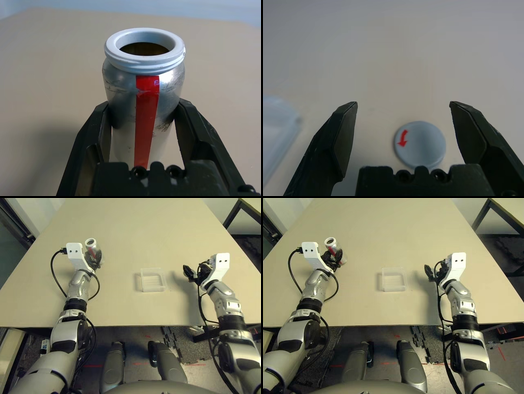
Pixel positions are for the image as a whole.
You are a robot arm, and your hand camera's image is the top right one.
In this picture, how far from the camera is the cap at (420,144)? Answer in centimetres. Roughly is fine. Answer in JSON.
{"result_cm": 15}
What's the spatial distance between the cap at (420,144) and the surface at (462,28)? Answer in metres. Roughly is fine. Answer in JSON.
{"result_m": 0.25}
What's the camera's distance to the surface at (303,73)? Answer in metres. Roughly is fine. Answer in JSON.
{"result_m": 0.25}
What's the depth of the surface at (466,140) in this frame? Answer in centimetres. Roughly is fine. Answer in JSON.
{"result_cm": 10}
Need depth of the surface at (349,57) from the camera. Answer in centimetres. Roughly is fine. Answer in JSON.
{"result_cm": 27}
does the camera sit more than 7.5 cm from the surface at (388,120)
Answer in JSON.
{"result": true}
